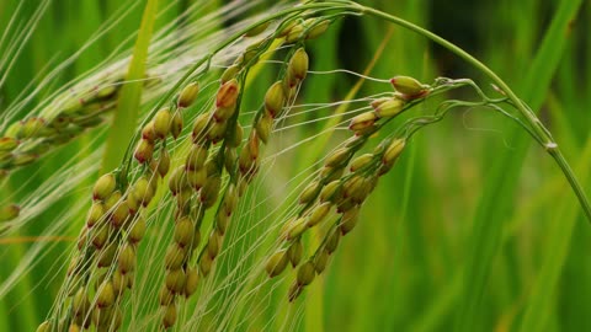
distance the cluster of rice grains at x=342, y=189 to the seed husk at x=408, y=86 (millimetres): 26
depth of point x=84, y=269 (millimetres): 364
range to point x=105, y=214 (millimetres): 352
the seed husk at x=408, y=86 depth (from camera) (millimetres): 357
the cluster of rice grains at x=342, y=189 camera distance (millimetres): 358
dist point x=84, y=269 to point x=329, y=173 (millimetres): 57
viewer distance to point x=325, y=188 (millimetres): 359
